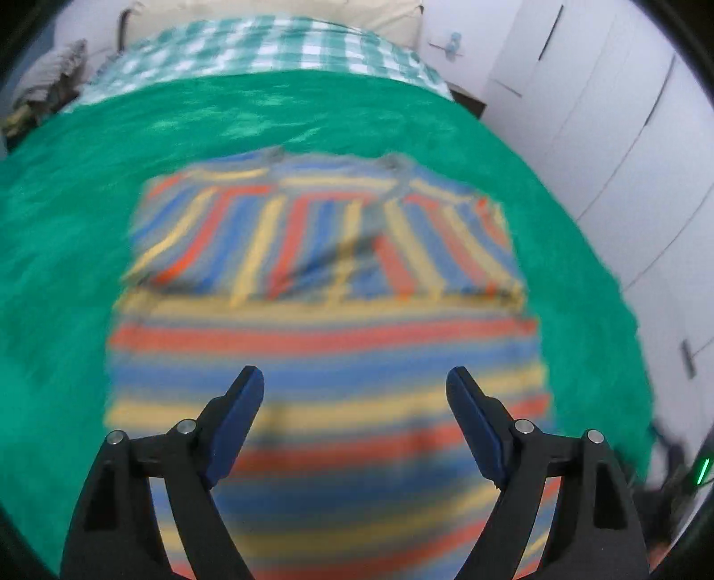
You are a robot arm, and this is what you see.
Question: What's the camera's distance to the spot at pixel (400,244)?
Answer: 27.2 centimetres.

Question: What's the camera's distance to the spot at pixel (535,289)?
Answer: 30.1 centimetres.

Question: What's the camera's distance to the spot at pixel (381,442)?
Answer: 17.2 centimetres.

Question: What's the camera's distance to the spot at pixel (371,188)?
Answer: 30.8 centimetres.

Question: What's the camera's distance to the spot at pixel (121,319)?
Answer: 16.3 centimetres.

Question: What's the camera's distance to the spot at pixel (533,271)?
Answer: 31.8 centimetres.

